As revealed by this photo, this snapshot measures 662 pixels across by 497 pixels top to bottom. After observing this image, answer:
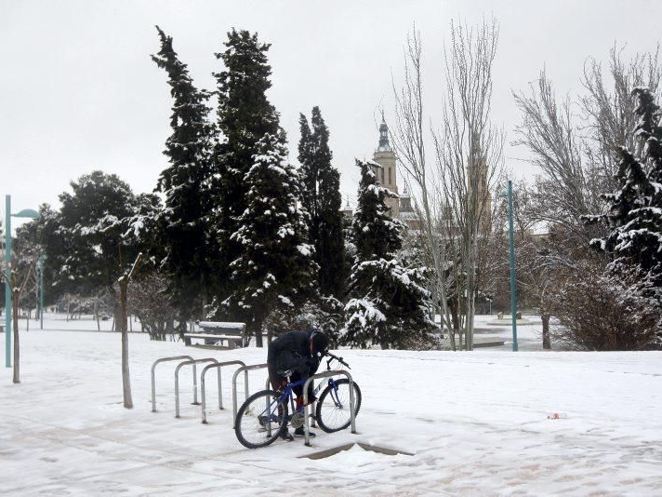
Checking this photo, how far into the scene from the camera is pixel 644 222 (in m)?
21.9

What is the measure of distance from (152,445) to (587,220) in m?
20.8

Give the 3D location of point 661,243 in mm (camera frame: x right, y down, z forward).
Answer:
(10870, -168, 21425)

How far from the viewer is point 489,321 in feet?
198

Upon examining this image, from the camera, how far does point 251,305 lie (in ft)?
86.5

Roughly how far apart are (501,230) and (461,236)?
971 inches

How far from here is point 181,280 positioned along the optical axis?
30.4m

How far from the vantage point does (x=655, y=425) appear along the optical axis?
8.26m

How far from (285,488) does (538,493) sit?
7.30 feet

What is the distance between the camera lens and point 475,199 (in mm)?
22073

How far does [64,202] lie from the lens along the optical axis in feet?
164

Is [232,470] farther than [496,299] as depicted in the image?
No

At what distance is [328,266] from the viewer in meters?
33.6

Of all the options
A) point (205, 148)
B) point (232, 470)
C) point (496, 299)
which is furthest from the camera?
point (496, 299)

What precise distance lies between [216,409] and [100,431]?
2.12m

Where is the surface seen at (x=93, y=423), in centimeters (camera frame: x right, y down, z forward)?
(-351, 258, 951)

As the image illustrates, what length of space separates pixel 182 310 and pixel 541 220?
18066mm

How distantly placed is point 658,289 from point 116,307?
1460 inches

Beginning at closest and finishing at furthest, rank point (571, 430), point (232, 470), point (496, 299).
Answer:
point (232, 470)
point (571, 430)
point (496, 299)

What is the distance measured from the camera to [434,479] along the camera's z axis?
608 centimetres

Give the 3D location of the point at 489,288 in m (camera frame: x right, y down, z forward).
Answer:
(11.74, 2.99, 48.05)

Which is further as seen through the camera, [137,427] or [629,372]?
[629,372]

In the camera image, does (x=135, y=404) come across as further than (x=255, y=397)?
Yes
